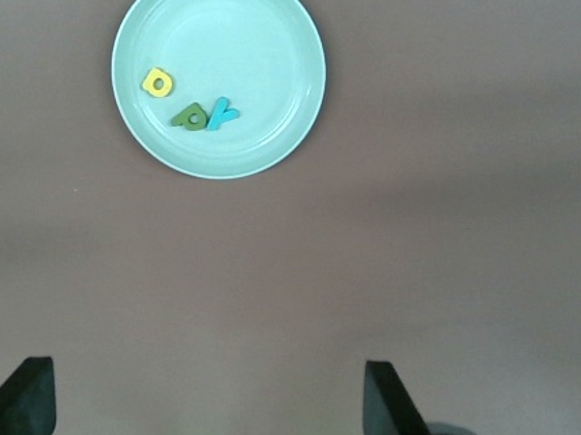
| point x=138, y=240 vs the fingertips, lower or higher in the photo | higher |
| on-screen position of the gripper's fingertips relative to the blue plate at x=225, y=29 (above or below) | below |
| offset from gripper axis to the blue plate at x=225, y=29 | left by 1 cm / up by 16 cm |
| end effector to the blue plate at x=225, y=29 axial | 35 cm |
